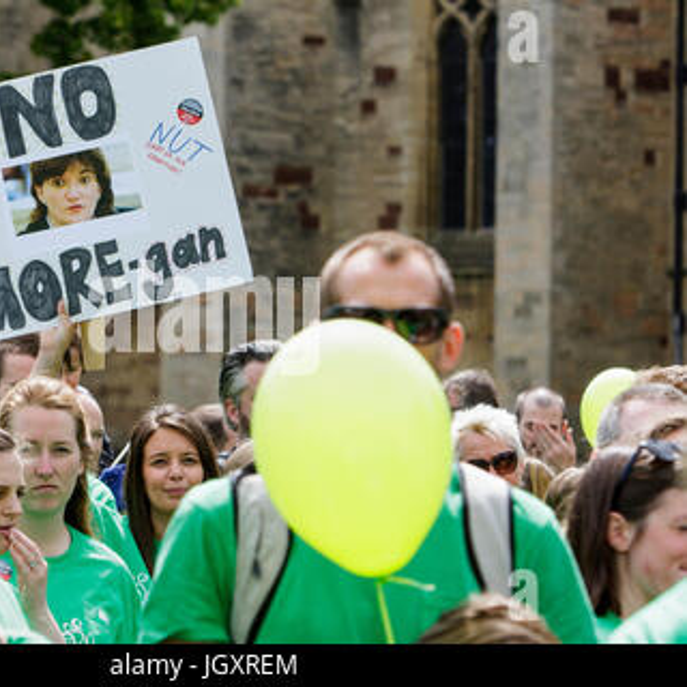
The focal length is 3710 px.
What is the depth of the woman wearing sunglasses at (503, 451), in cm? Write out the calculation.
Opposite edges: (452, 425), (554, 474)
Real size ≈ 35.0 cm
Size in pixels = √((554 − 452)² + (474 − 425)²) = 113 px
Distance = focal length × real size / size in pixels = 3710 × 35.0 / 113 = 1149.1 cm
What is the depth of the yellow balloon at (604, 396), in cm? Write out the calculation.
Opposite edges: (635, 370), (589, 444)
Real size ≈ 37.1 cm
Size in pixels = √((635 − 589)² + (444 − 370)²) = 87 px
Distance = focal length × real size / size in pixels = 3710 × 37.1 / 87 = 1582.1 cm
